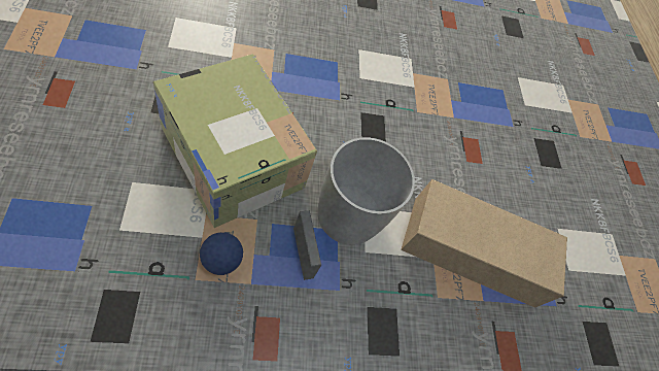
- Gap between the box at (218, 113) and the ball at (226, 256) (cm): 1.6
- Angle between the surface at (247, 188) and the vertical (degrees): 0
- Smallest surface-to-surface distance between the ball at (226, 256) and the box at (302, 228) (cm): 6.1
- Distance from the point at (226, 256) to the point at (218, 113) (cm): 14.4
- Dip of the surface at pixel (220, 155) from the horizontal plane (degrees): 0
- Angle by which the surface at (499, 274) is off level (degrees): 89
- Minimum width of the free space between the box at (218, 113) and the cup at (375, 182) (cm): 1.8
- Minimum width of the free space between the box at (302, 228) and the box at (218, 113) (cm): 3.9
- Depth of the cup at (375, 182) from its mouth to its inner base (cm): 9.2
